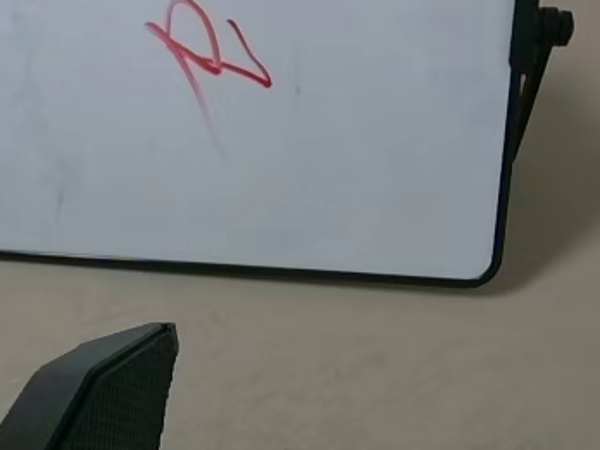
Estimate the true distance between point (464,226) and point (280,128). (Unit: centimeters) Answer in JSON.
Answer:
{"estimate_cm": 9}
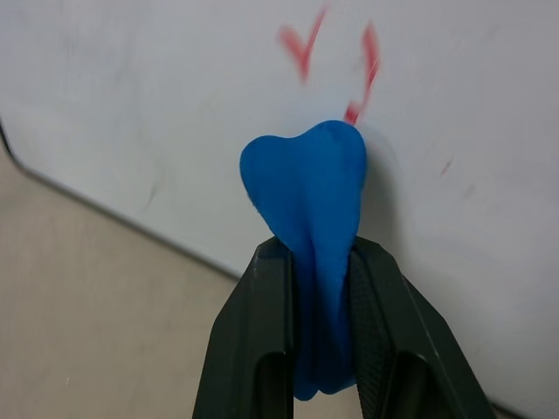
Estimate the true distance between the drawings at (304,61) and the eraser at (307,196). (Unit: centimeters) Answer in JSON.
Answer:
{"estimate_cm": 4}
